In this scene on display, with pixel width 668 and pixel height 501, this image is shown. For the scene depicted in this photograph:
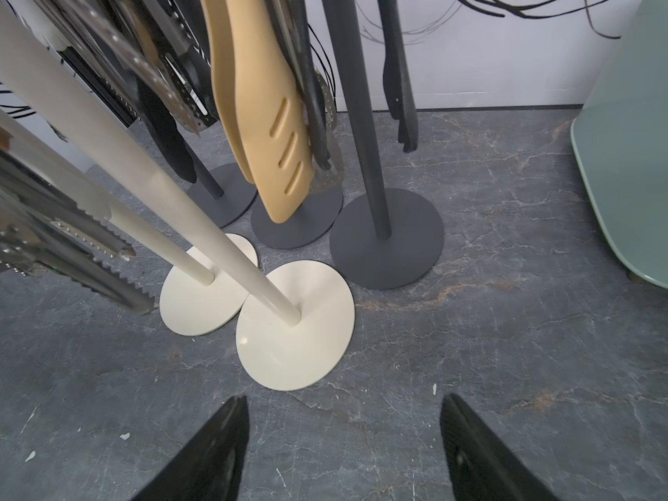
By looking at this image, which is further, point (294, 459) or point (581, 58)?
point (581, 58)

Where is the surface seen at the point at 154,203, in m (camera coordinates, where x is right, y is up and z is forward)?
(-0.098, 0.024, 0.157)

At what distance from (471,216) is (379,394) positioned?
21.6cm

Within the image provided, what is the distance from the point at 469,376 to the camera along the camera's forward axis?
0.248 m

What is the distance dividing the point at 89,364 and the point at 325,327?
1.012ft

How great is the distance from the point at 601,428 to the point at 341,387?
0.208 meters

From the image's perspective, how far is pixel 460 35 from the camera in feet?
1.280

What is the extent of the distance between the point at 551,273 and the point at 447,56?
1.078 feet

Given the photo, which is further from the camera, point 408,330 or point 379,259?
point 379,259

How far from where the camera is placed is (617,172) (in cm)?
24.6

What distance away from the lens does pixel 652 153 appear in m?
0.212

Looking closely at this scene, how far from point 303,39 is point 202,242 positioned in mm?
128

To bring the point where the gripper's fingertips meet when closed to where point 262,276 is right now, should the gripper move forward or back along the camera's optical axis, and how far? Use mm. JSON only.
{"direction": "forward", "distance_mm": 149}

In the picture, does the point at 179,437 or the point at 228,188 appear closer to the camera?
the point at 179,437

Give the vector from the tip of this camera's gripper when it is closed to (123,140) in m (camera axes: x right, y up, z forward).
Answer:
(-0.101, 0.098, 0.037)

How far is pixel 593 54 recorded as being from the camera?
35.4 cm

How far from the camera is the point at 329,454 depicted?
24.7 cm

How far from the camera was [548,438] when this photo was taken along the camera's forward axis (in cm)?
21.3

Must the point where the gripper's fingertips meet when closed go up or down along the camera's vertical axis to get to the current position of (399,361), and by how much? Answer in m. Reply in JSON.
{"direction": "down", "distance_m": 0.051}

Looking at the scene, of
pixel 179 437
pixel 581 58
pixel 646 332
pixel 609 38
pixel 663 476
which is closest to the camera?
pixel 663 476

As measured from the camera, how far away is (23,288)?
0.476 metres

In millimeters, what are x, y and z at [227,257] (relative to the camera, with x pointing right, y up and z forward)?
(-77, -5, 206)

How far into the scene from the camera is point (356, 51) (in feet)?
0.595

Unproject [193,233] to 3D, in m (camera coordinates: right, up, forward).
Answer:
(-0.089, 0.010, 0.180)

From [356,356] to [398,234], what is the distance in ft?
0.466

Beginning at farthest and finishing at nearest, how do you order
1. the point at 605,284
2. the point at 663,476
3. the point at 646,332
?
1. the point at 605,284
2. the point at 646,332
3. the point at 663,476

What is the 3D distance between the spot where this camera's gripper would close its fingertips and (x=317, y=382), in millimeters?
200
